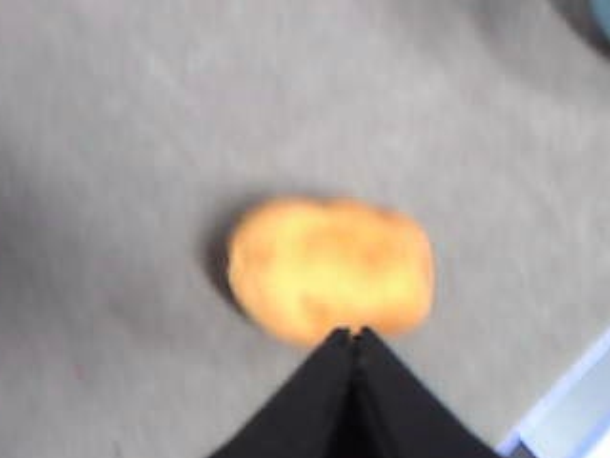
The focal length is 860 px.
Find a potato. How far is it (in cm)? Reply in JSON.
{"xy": [313, 266], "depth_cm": 37.2}
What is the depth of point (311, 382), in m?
0.110
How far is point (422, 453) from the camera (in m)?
0.091
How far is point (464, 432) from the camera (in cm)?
9.6
